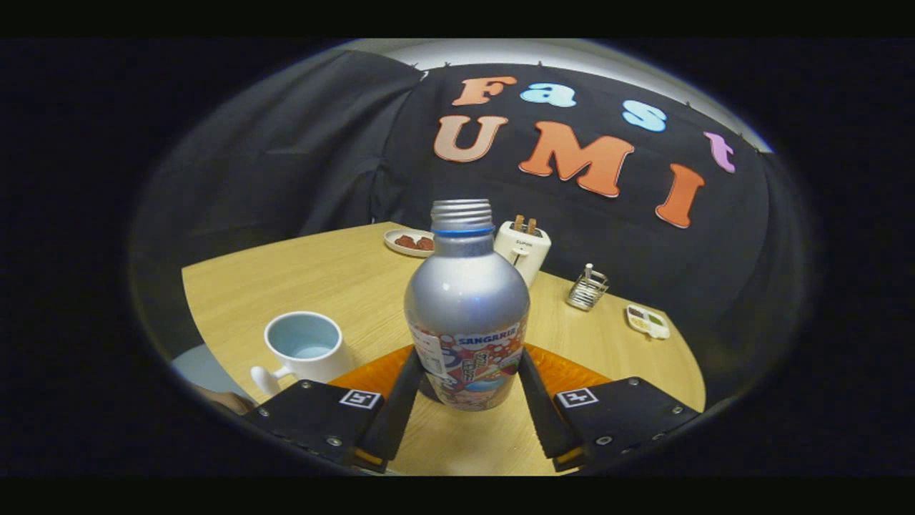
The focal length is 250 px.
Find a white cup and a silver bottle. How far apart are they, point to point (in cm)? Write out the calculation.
White cup: at (304, 348), depth: about 18.3 cm
Silver bottle: at (466, 300), depth: about 8.0 cm
Difference across the image: about 20.3 cm
Depth difference = 18.3 - 8.0 = 10.3 cm
Total distance = sqrt(difference across the image^2 + depth difference^2) = sqrt(20.3^2 + 10.3^2) = 22.8 cm
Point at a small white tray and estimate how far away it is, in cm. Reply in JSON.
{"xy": [647, 321], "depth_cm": 45.2}
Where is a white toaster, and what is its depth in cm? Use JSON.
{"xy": [522, 249], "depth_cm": 47.9}
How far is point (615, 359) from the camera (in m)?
0.31
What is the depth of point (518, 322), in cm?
9.0
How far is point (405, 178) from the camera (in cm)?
98.3
